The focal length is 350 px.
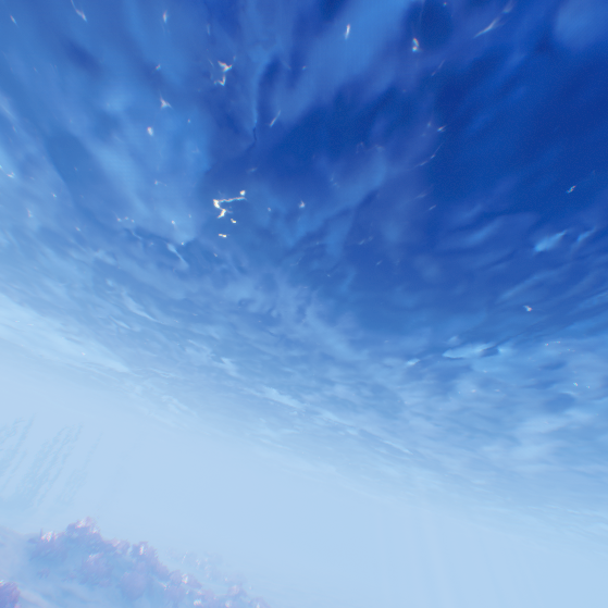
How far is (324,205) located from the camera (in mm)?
8583

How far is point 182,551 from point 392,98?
41881 mm

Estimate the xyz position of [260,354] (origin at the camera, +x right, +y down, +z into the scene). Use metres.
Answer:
(-2.25, 2.62, 17.96)

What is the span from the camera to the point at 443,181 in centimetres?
718

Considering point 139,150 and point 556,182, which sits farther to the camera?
point 139,150

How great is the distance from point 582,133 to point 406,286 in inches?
208

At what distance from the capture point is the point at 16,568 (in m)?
13.0

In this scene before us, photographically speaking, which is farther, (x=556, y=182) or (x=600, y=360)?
(x=600, y=360)

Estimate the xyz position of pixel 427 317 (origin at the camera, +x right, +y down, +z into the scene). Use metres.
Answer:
(4.02, 0.44, 11.20)

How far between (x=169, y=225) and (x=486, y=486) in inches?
1298

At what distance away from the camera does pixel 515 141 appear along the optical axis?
20.3 feet

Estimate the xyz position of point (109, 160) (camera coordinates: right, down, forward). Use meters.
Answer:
(-5.11, -3.75, 9.41)

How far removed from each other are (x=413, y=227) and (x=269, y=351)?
10881mm

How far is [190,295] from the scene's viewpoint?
14.6 meters

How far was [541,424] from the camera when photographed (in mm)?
15688

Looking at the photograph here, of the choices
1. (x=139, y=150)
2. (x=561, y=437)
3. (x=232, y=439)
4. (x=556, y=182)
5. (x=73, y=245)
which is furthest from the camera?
(x=232, y=439)

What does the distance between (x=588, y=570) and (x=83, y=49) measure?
10705 centimetres

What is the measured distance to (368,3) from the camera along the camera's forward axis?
17.2 ft

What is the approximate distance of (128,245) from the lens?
12668mm

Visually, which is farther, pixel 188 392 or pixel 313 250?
pixel 188 392

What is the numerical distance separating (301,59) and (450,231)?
15.5 feet

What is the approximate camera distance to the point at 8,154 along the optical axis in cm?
1040

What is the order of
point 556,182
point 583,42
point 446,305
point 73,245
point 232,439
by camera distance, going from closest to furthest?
point 583,42 < point 556,182 < point 446,305 < point 73,245 < point 232,439
